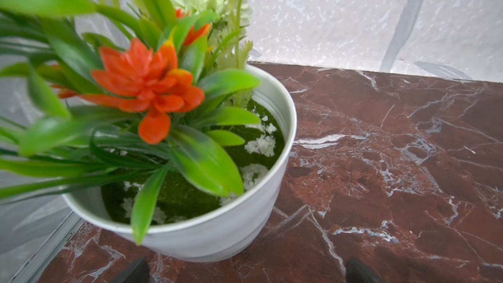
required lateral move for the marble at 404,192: right
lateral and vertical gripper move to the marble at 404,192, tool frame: right by 16.1 cm, then down by 3.3 cm
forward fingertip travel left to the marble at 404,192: 10.3 cm
